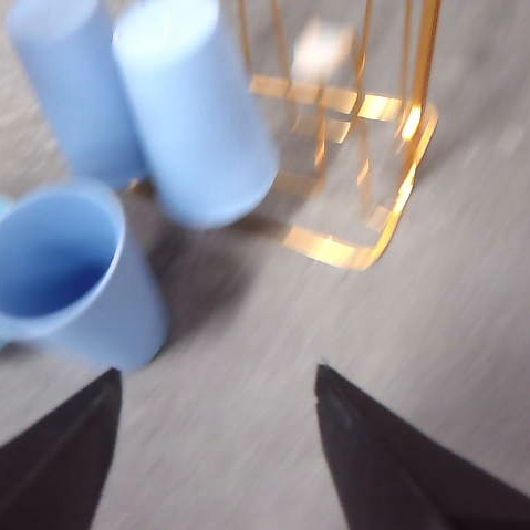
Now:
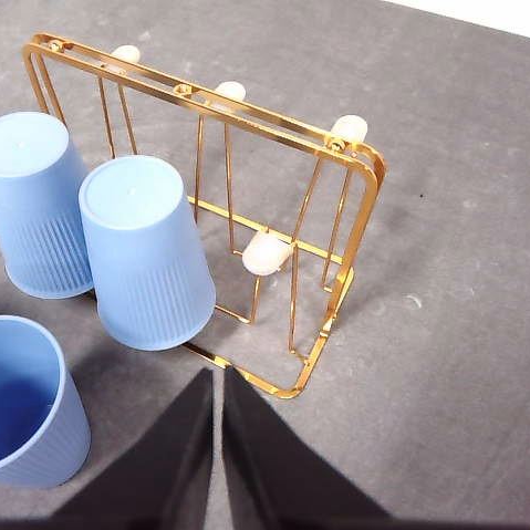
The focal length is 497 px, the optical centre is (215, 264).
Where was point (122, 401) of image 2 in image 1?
[194, 283]
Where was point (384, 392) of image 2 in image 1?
[483, 238]
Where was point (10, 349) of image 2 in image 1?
[73, 225]
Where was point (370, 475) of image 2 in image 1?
[473, 323]
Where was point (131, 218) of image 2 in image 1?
[166, 50]
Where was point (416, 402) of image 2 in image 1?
[523, 243]
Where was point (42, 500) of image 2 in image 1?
[128, 380]
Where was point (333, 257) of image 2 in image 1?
[409, 110]
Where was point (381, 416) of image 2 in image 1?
[481, 263]
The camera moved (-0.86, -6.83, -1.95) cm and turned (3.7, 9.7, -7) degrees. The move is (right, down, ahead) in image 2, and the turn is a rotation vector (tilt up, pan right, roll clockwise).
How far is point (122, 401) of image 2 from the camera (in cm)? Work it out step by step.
Match in image 1: (194, 283)
Lens distortion: small
Without the rotation = (194, 283) rotated by (-3.7, -9.7, 7) degrees = (104, 308)
Parallax in y = 308 - 401 = -93 px
Pixels from centre = 308 - 264 = 44 px
Depth = (focal length × move down - pixels from centre × move ahead) / parallax = (497 × (-6.83) - 44 × (-1.95)) / (-93) = (-3394.51 - (-85.8)) / (-93) = -3308.71 / (-93) = 35.6 cm
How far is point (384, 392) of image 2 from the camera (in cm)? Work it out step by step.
Match in image 1: (483, 238)
Lens distortion: small
Without the rotation = (483, 238) rotated by (-3.7, -9.7, 7) degrees = (382, 296)
Parallax in y = 296 - 392 = -96 px
Pixels from centre = 296 - 264 = 32 px
Depth = (focal length × move down - pixels from centre × move ahead) / parallax = (497 × (-6.83) - 32 × (-1.95)) / (-96) = (-3394.51 - (-62.4)) / (-96) = -3332.11 / (-96) = 34.7 cm
